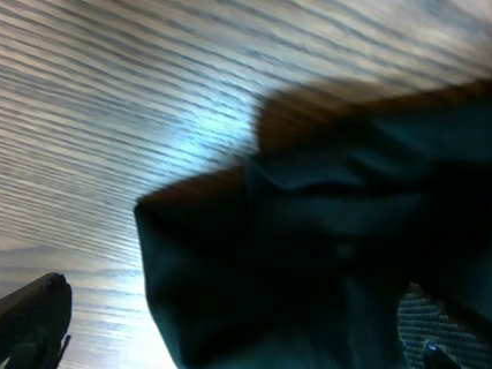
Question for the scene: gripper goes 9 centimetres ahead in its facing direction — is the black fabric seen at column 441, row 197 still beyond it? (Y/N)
N

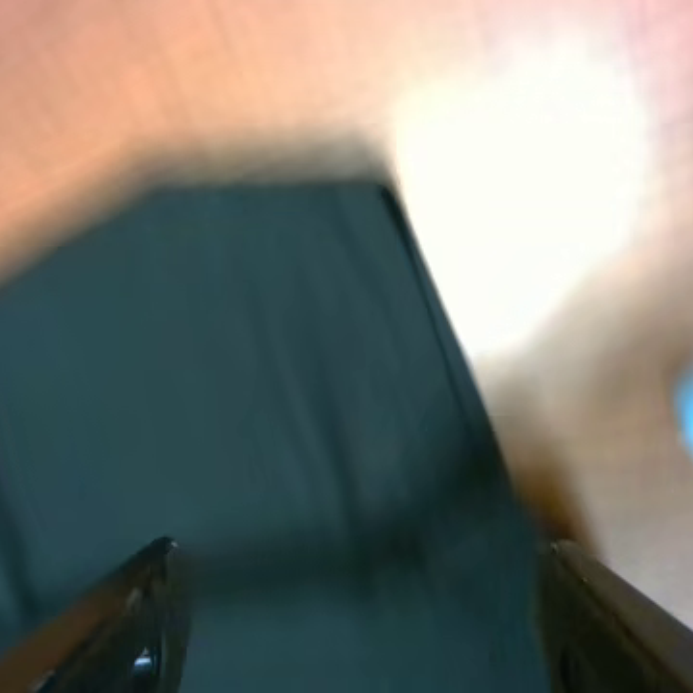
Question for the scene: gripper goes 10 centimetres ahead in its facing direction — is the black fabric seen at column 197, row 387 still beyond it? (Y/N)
Y

